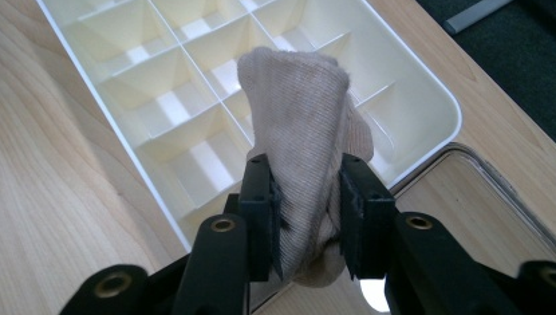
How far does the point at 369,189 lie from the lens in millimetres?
74

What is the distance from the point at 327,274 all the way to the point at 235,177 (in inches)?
6.23

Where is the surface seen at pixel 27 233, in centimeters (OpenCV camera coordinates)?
(-18.4, 5.6, 21.2)

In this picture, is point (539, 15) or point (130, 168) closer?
point (130, 168)

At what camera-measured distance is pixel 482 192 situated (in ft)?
0.85

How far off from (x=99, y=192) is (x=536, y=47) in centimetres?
160.3

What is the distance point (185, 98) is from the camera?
0.845 feet

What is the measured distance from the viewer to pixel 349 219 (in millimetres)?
79

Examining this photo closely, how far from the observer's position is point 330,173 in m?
0.08

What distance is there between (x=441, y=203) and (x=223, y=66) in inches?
9.08

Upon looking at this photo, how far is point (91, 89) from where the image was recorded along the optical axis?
0.17 m

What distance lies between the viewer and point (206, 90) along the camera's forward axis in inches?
8.97

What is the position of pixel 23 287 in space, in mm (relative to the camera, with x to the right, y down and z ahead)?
(-177, 90, 202)

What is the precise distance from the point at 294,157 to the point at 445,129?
0.556ft

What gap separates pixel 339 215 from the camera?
0.09 m

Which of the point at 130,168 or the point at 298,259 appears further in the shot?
the point at 130,168

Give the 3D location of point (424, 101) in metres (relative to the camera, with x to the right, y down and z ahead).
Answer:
(0.110, -0.042, 0.218)

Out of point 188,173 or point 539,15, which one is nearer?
point 188,173

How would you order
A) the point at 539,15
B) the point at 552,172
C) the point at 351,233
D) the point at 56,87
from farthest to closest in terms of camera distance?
the point at 539,15 > the point at 552,172 > the point at 56,87 > the point at 351,233

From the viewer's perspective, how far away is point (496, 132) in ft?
0.92

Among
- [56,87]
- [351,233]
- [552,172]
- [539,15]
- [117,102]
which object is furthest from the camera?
[539,15]

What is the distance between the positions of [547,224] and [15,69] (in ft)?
1.59

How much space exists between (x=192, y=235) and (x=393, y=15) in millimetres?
301
